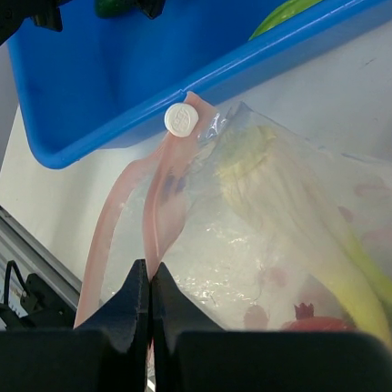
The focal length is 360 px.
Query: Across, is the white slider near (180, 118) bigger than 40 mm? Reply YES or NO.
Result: NO
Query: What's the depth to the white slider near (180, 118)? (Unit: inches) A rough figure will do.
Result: Close to 7 in.
